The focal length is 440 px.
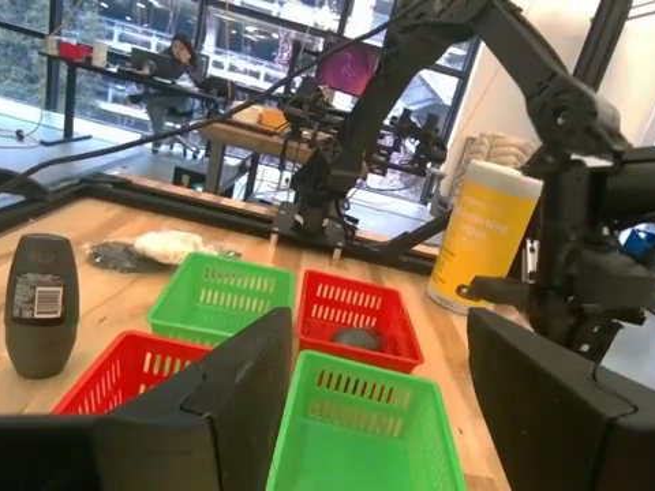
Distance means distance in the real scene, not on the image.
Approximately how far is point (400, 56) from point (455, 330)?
0.370 metres

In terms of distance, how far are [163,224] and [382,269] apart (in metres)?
0.358

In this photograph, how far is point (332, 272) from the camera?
2.234 ft

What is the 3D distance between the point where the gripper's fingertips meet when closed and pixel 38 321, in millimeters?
299

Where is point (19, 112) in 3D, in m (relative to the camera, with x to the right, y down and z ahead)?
(-2.749, -1.190, 4.055)

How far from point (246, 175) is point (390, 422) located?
9.295ft

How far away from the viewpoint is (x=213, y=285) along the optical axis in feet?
1.582

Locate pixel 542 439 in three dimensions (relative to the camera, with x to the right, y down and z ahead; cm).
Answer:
(3.6, 3.3, 7.2)

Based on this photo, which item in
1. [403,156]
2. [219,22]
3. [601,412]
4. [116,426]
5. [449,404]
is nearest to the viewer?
[116,426]

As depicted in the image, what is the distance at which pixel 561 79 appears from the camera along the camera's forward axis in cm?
40.5

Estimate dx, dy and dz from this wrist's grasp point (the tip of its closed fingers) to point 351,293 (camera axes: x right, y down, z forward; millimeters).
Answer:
(13, 36, 404)

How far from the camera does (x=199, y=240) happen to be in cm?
57.3

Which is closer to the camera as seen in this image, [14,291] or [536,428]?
[536,428]

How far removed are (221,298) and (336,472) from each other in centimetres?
23.4

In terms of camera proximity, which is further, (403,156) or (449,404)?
(403,156)

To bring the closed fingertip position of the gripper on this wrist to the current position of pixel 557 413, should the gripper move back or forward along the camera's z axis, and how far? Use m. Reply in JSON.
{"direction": "back", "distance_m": 0.041}

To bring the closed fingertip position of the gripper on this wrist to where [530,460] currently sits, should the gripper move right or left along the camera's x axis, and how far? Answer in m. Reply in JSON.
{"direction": "right", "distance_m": 0.021}

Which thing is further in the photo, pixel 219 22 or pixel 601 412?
pixel 219 22

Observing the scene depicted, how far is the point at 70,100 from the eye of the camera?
386.6 cm

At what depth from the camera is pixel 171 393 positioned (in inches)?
2.52

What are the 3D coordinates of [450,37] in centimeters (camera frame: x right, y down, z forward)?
(15.5, -26.0, 54.6)

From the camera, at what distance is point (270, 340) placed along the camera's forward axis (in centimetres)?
8.5

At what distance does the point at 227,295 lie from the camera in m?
0.484

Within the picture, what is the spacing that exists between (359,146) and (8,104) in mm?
4584

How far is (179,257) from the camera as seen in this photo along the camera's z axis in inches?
21.42

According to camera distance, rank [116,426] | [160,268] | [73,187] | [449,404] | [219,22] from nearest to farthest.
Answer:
[116,426]
[449,404]
[160,268]
[73,187]
[219,22]

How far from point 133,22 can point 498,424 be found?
14.690ft
